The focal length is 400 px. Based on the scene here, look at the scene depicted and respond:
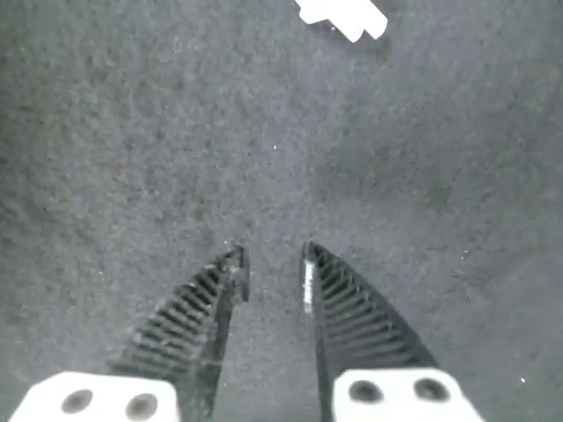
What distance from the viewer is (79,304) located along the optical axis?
0.172 meters

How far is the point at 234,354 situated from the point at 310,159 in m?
0.097

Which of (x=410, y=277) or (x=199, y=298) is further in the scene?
(x=410, y=277)

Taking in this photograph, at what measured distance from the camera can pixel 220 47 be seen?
0.425 ft

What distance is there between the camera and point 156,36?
12.9cm

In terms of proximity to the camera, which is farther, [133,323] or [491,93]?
[133,323]

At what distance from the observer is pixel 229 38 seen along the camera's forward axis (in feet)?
0.421

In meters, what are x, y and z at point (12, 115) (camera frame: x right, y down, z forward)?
(-0.098, -0.034, 0.140)

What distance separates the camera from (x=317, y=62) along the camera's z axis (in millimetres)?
131

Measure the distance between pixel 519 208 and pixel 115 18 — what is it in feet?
0.509

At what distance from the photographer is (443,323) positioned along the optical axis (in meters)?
0.171

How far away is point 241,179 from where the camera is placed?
0.147 meters

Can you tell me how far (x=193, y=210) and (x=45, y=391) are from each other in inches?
3.22

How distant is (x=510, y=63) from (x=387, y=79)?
1.55 inches

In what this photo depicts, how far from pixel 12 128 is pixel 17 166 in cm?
1.4

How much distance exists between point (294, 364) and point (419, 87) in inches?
5.06

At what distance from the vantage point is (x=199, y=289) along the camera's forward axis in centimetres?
12.2

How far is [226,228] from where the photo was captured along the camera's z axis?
0.155 metres

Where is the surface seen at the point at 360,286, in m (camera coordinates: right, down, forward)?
(0.020, 0.021, 0.111)

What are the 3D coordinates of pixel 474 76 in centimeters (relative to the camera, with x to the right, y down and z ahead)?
(6.1, -4.4, 13.1)

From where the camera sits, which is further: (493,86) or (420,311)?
(420,311)
